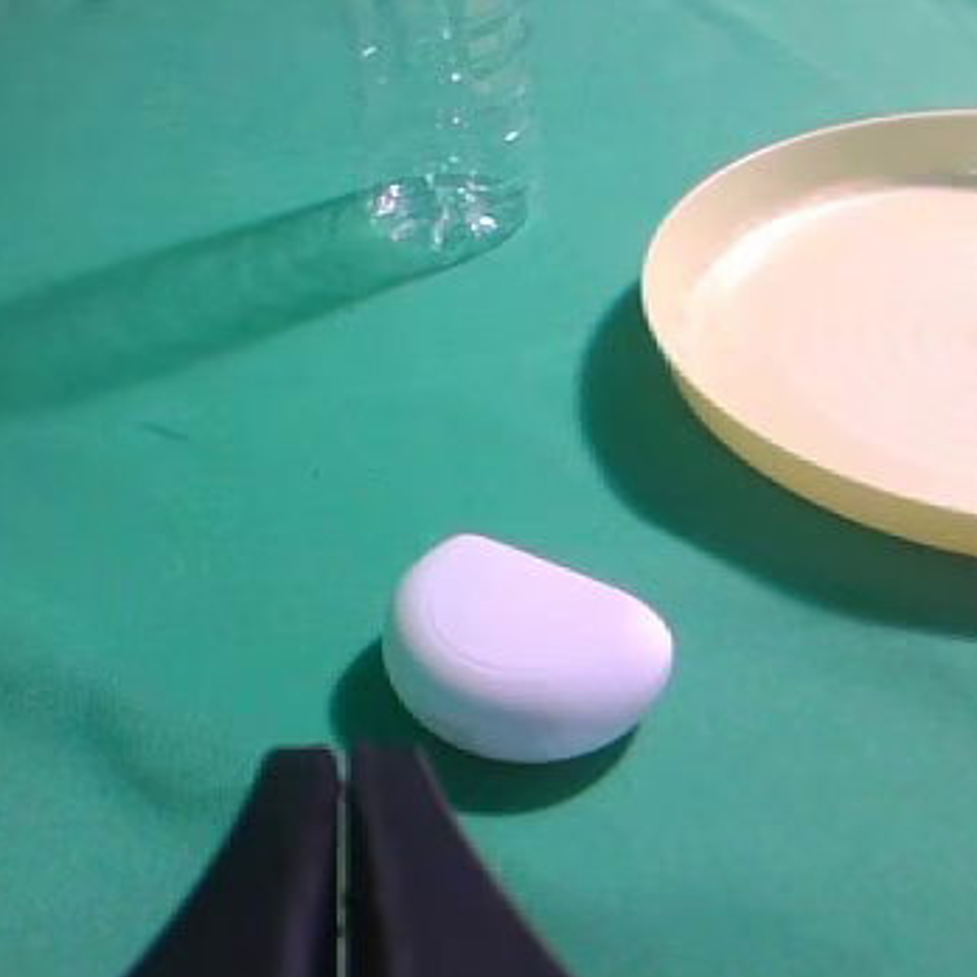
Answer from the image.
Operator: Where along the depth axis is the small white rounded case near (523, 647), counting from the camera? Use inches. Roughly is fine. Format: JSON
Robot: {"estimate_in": 11}
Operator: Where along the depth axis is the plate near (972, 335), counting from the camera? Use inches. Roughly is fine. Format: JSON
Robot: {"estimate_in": 14}
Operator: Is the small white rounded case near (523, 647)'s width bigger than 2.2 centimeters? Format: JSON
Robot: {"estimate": true}
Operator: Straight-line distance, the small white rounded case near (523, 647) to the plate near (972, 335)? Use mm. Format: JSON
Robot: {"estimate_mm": 173}
